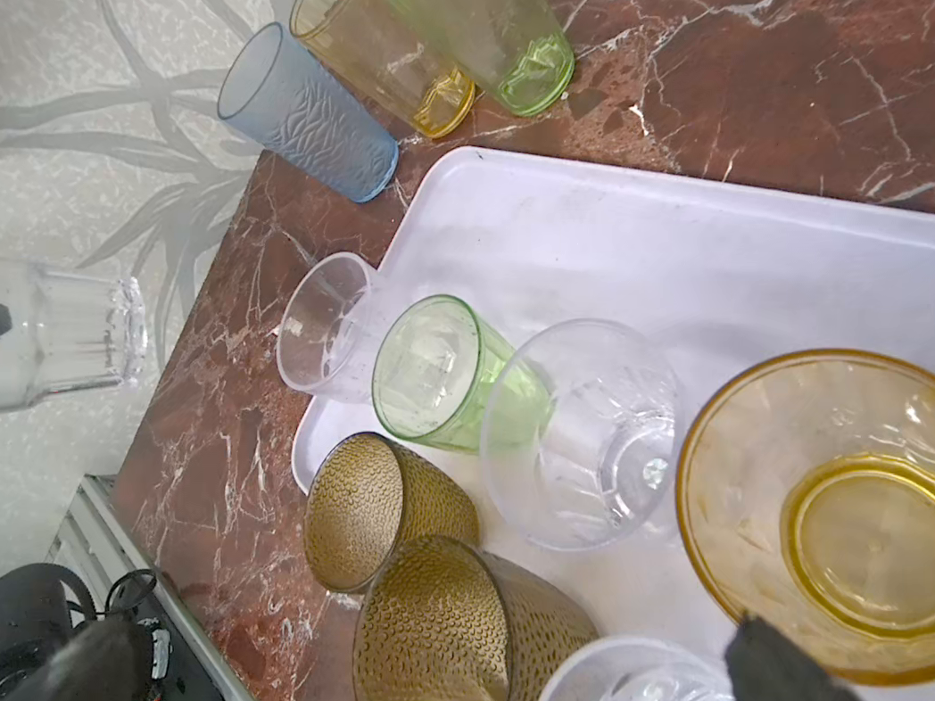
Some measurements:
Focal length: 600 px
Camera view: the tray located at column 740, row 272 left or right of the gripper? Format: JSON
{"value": "right"}
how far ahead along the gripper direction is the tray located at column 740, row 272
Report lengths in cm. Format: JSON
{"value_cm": 21.3}
